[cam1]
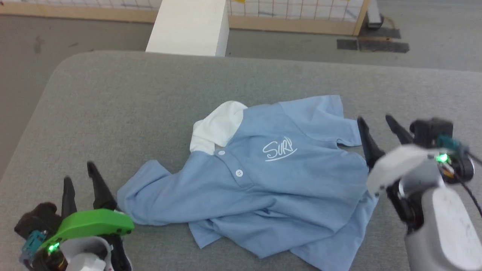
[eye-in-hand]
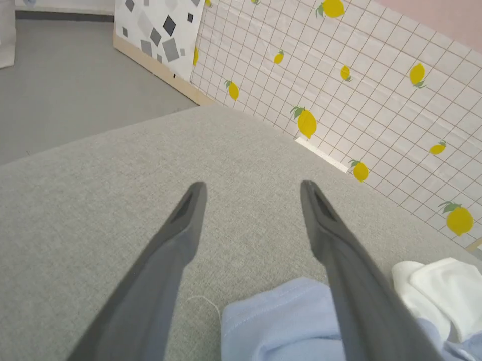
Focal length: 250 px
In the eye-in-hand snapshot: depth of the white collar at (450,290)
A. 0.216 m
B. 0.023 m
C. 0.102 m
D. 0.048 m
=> A
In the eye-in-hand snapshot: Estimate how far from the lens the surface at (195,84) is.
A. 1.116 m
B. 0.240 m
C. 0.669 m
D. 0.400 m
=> A
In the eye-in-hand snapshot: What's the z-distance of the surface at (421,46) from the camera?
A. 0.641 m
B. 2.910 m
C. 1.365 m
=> A
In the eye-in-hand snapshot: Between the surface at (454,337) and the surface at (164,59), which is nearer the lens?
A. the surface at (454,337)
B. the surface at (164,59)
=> A
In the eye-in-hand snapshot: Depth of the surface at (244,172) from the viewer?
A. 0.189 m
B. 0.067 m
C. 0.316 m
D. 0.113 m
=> C
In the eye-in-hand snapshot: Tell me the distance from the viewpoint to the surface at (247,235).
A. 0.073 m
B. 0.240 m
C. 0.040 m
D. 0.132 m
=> B
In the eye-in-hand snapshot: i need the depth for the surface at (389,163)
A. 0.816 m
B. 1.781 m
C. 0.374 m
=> A
